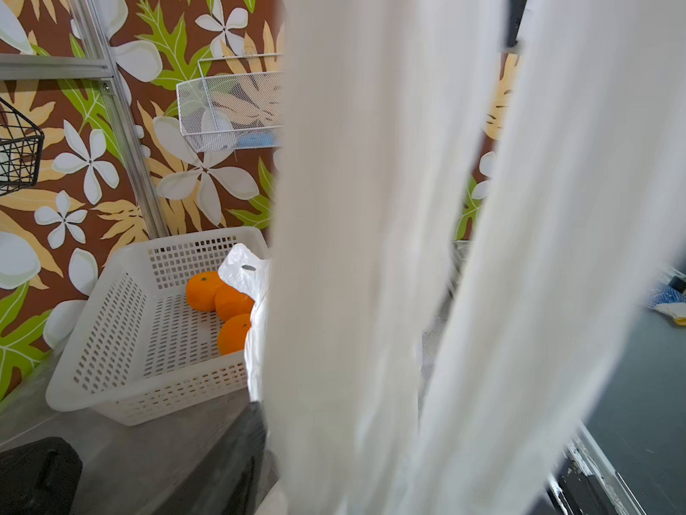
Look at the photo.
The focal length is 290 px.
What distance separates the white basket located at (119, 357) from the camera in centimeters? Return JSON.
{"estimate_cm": 43.5}
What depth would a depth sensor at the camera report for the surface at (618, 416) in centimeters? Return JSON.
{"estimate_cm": 39.7}
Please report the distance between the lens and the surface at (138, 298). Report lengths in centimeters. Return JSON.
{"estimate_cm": 54.9}
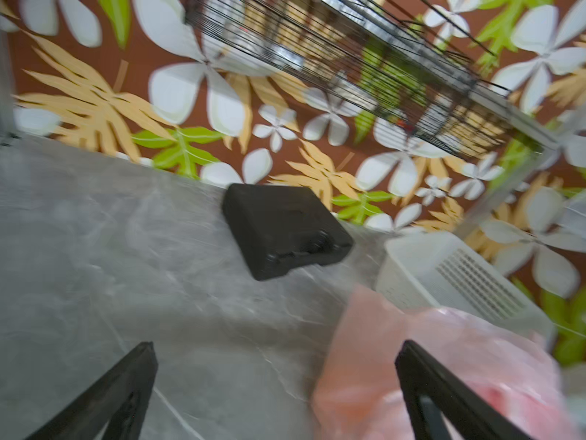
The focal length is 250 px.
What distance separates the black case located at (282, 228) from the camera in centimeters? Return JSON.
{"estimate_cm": 43.9}
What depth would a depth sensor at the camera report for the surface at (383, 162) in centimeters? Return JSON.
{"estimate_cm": 66.3}
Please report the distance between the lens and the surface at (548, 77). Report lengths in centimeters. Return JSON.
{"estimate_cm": 60.3}
